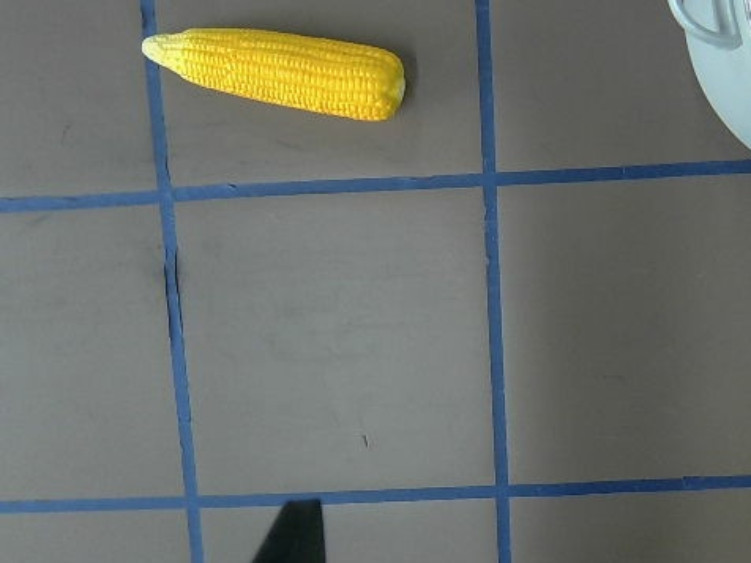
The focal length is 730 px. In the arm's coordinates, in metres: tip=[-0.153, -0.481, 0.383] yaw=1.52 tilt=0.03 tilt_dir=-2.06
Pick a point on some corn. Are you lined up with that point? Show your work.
Corn: pixel (330, 76)
Where the gripper would land: (514, 281)
Gap right in the picture ≈ -0.122 m
Gap up in the picture ≈ 0.143 m
Picture right, in the arm's axes = (cos(yaw), sin(yaw)) = (cos(1.52), sin(1.52)) = (0.051, 0.999)
Picture up, in the arm's axes = (-sin(yaw), cos(yaw)) = (-0.999, 0.051)
Move = gap right · picture right + gap up · picture up = -0.122 · (0.051, 0.999) + 0.143 · (-0.999, 0.051) = (-0.149, -0.115) m
Goal = tip + move = (-0.153, -0.481) + (-0.149, -0.115) = (-0.302, -0.596) m
Length of the move = √((-0.149)² + (-0.115)²) = 0.188 m
Lined up (within 0.02 m)? 0.188 ≥ 0.02, so no
